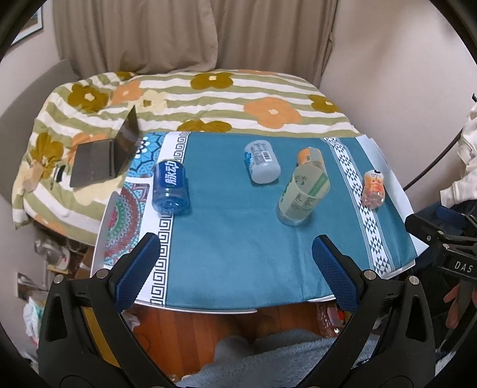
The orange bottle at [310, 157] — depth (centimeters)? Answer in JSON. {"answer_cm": 36.5}
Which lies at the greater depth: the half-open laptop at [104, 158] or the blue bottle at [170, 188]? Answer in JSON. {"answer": "half-open laptop"}
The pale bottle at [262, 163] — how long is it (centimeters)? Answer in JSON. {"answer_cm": 9.3}
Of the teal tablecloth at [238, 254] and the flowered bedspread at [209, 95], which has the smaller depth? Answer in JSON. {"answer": "teal tablecloth"}
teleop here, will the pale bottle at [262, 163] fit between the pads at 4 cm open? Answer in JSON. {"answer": false}
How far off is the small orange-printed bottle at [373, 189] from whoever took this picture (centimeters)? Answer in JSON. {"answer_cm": 33.5}
